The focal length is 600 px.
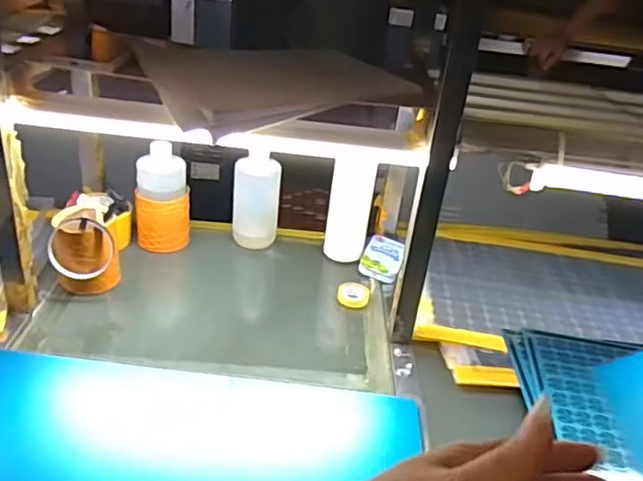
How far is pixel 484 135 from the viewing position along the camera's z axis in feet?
2.791

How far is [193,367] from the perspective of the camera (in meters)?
0.739

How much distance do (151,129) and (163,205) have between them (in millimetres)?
117

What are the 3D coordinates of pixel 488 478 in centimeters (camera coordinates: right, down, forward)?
(7.3, 10.4, 26.1)

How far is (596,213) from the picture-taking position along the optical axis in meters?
1.767

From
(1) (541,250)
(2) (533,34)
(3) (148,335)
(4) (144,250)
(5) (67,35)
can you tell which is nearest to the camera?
(3) (148,335)

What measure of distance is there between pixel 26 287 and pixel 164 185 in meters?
0.245

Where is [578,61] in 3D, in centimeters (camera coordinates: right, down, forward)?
(81.2, -56.7, 188.9)

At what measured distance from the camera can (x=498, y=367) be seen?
30.46 inches

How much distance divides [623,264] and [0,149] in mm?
995

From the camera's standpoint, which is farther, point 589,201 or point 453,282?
point 589,201

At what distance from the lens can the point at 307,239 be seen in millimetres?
996

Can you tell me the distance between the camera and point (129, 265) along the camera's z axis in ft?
3.049

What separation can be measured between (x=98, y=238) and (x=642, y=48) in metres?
1.643

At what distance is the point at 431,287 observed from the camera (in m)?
0.917

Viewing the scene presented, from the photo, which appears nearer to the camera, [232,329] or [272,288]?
[232,329]

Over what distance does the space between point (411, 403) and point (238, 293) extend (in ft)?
1.235

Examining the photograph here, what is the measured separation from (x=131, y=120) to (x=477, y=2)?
483 millimetres

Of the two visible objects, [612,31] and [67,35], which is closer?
[67,35]

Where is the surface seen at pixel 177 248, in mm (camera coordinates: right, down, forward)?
(-229, 13, 949)

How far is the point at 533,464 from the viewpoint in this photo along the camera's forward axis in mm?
260

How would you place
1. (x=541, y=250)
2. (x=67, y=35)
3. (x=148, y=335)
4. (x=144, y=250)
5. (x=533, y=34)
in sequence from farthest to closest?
(x=533, y=34)
(x=541, y=250)
(x=144, y=250)
(x=67, y=35)
(x=148, y=335)

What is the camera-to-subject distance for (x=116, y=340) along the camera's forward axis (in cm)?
76.7
